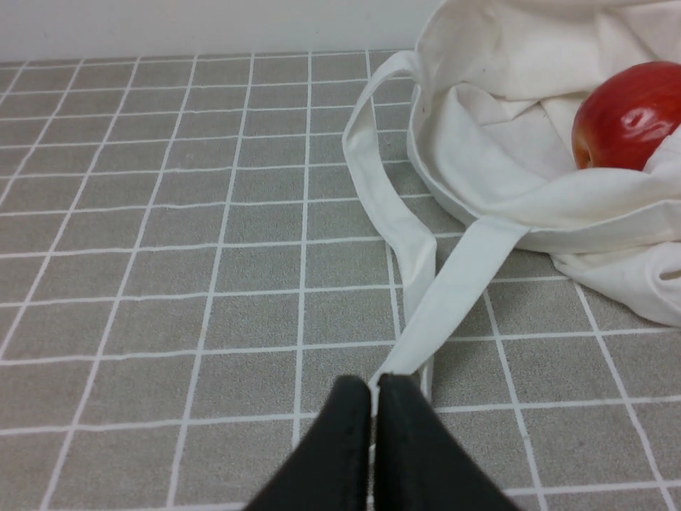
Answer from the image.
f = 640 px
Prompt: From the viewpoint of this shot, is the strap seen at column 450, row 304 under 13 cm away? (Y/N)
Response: N

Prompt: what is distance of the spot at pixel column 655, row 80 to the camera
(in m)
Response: about 0.330 m

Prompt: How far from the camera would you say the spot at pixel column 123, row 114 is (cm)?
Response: about 47.3 cm

